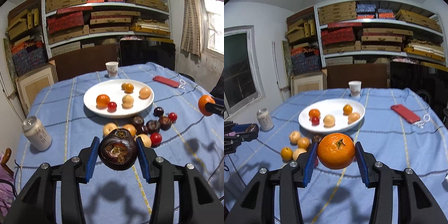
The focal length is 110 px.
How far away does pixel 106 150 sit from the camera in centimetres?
10.1

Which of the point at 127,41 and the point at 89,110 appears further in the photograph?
the point at 127,41

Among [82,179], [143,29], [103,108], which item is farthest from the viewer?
[143,29]

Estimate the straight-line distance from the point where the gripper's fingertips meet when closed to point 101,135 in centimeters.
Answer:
16.1

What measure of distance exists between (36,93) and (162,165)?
1519 mm

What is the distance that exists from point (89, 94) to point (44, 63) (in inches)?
46.82

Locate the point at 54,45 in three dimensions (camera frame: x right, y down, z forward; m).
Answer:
(-0.739, -0.833, 1.007)

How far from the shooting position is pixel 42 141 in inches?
9.34

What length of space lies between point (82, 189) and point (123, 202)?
3.54 inches

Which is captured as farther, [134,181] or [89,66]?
[89,66]

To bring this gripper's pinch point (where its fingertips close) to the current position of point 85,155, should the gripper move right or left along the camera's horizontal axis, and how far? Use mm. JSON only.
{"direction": "left", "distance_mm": 30}

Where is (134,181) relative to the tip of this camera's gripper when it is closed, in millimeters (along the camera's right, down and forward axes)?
(40, 106, 50)

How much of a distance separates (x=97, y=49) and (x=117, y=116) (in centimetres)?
123.7

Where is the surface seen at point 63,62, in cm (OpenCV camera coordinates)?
(-62.0, -62.6, 114.6)

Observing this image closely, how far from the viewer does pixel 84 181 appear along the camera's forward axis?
0.207 feet

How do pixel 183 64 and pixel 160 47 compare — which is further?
pixel 183 64

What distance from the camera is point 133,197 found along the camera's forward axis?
0.15m

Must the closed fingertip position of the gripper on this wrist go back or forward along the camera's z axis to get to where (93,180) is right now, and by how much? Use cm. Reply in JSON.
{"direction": "forward", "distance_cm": 6.0}

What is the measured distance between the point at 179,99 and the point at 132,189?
392mm

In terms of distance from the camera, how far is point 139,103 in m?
0.37

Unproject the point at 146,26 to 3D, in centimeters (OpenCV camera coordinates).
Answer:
(48.2, -123.9, 109.5)

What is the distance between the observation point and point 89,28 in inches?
40.04

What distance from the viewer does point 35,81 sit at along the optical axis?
3.513 feet

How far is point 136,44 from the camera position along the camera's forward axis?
3.899 ft

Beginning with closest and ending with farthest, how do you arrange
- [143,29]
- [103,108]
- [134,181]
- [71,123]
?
[134,181], [71,123], [103,108], [143,29]

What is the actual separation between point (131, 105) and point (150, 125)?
99 millimetres

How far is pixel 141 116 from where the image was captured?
0.33 metres
